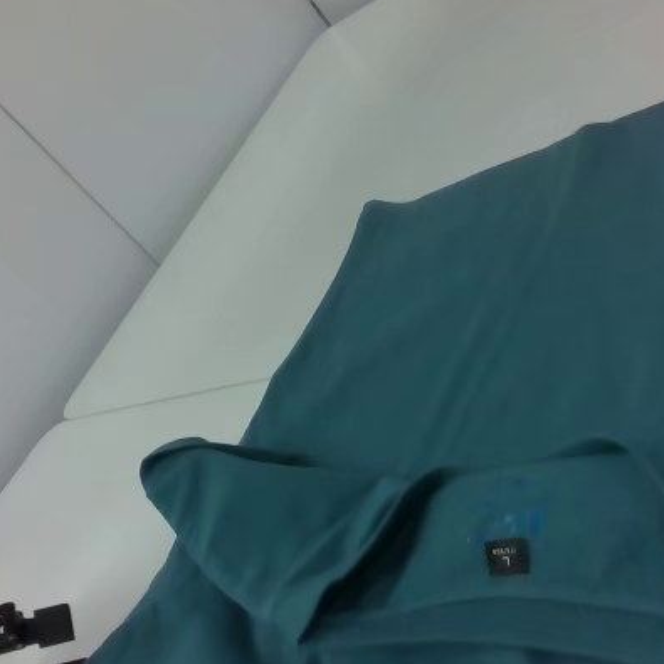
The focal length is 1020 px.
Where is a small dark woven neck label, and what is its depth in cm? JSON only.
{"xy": [505, 555], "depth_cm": 41.5}
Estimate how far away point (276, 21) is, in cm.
116.5
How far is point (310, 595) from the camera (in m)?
0.478
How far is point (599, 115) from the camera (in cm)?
61.4
